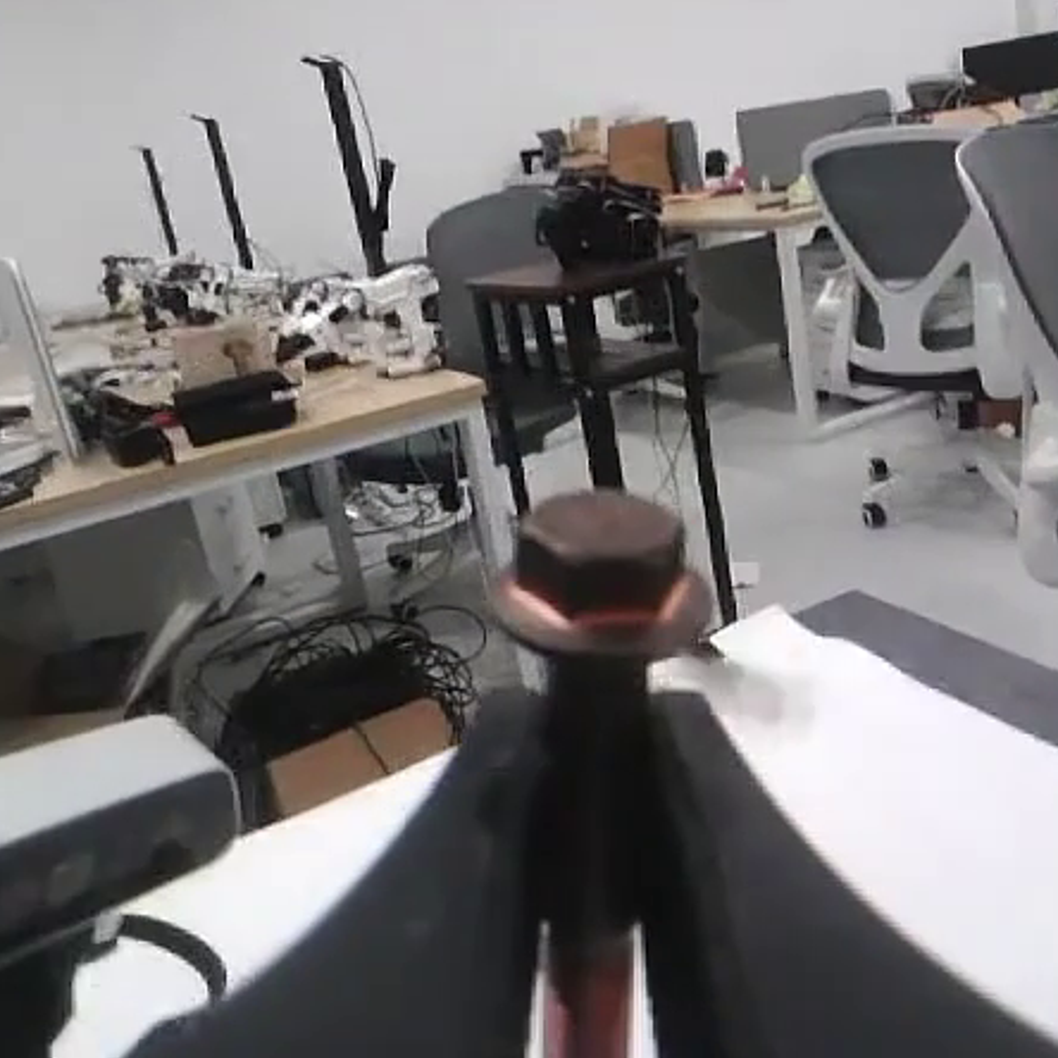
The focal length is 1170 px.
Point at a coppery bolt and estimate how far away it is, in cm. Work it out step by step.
Pixel: (604, 551)
Endpoints: (518, 555), (682, 555)
Span in the image = 682 - 518 = 164 px
Actual span ≈ 1.4 cm
Distance = focal length × actual span / span in the image = 1170 × 1.4 / 164 = 10.0 cm
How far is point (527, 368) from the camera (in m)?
2.47
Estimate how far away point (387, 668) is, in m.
2.19
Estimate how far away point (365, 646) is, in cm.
227.7
